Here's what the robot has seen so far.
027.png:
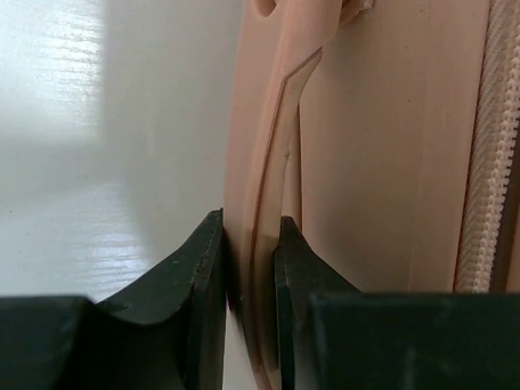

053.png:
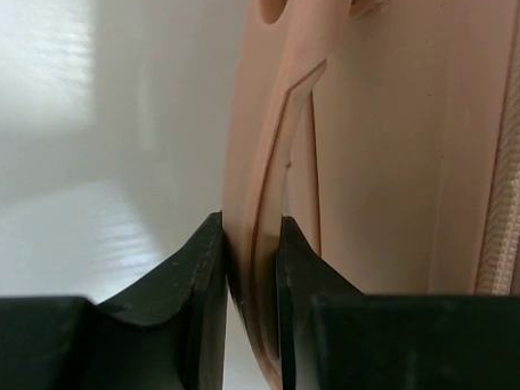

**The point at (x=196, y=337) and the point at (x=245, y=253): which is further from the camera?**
point at (x=245, y=253)

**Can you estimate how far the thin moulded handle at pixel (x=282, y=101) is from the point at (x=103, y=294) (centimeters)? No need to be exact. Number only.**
11

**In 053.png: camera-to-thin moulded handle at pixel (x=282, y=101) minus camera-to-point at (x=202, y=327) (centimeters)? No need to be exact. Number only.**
2

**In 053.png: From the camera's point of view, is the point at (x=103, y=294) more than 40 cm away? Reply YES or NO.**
NO.

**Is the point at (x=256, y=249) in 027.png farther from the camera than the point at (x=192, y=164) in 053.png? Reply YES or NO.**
NO.

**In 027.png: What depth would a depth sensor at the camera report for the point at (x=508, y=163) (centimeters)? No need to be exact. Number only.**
8

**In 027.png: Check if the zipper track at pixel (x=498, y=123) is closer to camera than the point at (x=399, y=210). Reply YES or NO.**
YES.

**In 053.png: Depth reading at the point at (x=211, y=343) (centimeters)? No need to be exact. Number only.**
9

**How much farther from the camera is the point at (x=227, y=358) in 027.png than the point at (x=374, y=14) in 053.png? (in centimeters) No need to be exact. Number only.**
11

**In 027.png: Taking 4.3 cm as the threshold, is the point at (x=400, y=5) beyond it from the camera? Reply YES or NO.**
YES.

